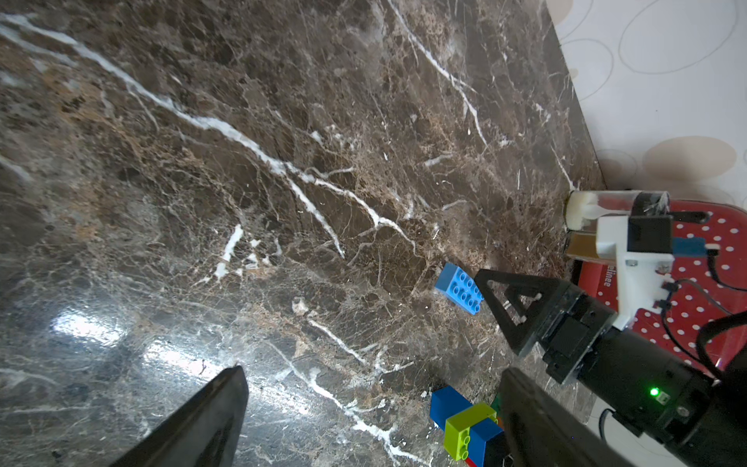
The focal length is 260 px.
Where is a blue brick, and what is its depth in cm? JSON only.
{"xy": [455, 284], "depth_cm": 30.0}
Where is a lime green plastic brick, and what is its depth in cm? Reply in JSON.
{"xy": [478, 412], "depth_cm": 30.0}
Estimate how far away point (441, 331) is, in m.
0.32
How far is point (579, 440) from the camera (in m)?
0.06
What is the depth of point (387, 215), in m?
0.26
